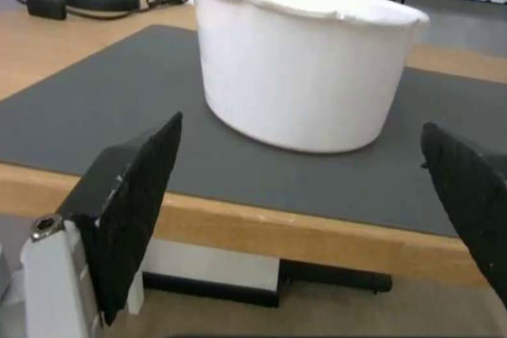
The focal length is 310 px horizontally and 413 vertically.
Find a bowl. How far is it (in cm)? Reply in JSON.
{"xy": [303, 73], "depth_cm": 24.1}
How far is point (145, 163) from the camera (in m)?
0.103
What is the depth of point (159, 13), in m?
0.676
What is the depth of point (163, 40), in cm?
50.3
